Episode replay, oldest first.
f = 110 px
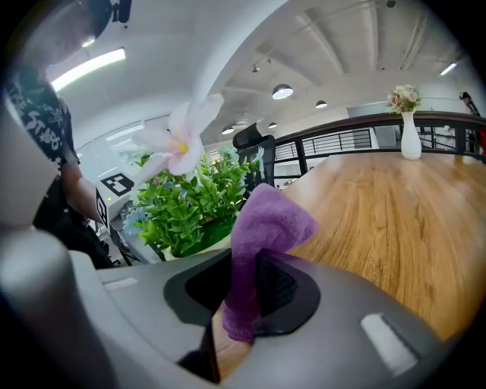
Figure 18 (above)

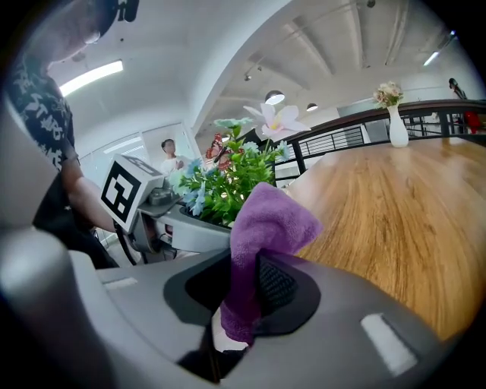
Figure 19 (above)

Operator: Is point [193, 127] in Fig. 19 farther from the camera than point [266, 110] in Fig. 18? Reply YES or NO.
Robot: NO
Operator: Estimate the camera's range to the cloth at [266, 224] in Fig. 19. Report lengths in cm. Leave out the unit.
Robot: 9.8
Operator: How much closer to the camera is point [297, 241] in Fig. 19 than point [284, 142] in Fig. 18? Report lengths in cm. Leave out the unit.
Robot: 91.0
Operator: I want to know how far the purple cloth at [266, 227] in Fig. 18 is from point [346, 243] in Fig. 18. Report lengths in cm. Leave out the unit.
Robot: 13.4
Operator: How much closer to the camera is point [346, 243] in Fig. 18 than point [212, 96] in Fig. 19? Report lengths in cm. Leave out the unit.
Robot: 139.9
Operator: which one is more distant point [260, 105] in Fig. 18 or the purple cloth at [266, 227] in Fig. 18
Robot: point [260, 105] in Fig. 18
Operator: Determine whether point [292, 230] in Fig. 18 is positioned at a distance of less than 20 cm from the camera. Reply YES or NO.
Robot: YES
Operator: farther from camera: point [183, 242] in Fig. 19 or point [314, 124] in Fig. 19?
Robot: point [314, 124] in Fig. 19
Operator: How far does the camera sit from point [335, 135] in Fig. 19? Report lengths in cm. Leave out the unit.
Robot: 464.2
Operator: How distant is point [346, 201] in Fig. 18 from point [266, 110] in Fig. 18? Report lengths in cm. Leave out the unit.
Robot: 659.0
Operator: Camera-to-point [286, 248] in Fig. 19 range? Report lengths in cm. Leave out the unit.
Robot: 9.8
